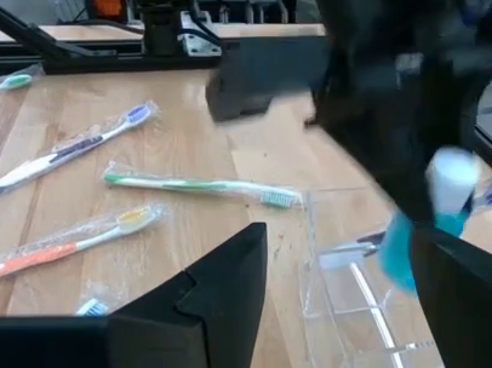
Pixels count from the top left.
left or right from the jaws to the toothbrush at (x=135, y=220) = left
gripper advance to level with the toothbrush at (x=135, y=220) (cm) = 20
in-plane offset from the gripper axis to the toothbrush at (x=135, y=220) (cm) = 15 to the left / 10 down
